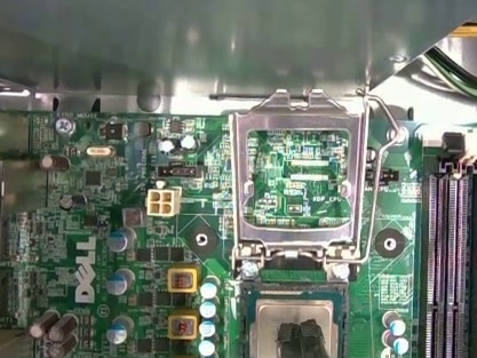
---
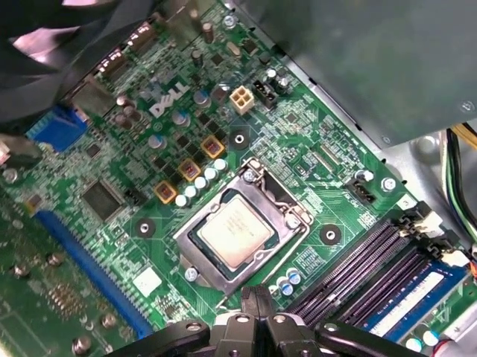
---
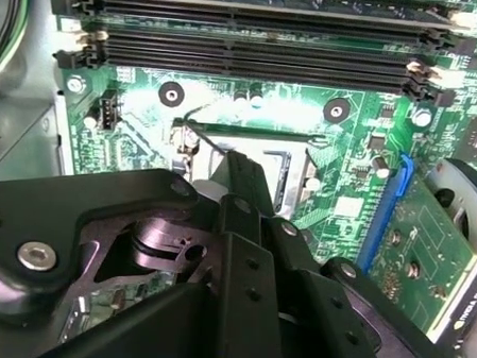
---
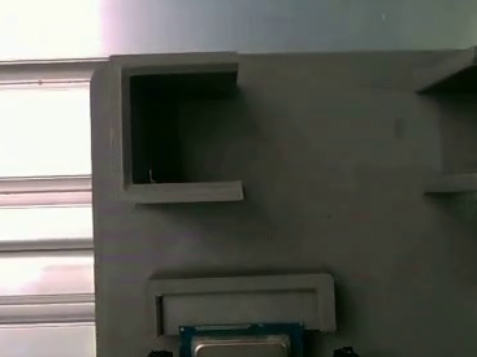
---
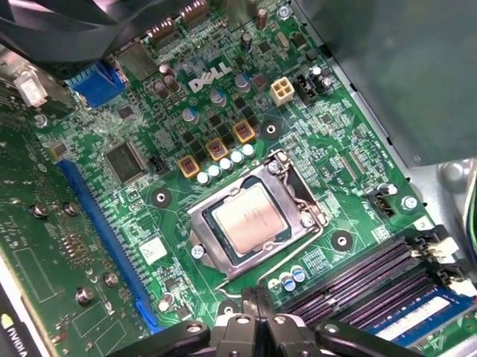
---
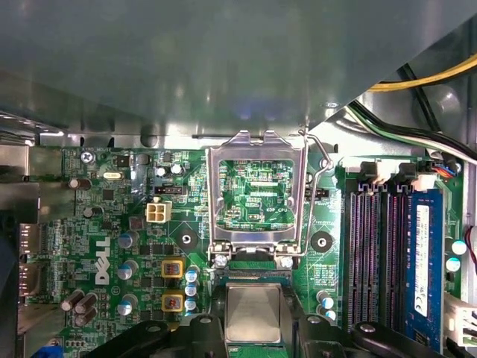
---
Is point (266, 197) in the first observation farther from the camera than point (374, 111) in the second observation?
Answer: Yes.
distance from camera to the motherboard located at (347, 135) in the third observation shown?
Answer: 20.2 cm.
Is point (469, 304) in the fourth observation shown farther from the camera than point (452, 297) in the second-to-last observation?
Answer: Yes.
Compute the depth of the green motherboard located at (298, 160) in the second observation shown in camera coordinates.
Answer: 16.8 cm.
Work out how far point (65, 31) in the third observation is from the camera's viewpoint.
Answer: 15.9 cm.
